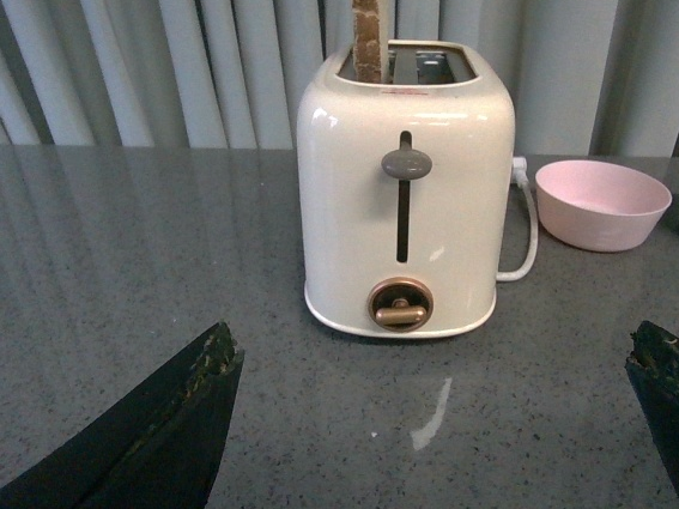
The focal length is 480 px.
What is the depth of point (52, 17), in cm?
55.6
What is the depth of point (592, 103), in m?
0.585
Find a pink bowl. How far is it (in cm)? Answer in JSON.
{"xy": [616, 192], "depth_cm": 46.6}
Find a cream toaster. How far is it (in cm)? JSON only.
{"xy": [405, 158], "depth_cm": 21.8}
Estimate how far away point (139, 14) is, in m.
0.553
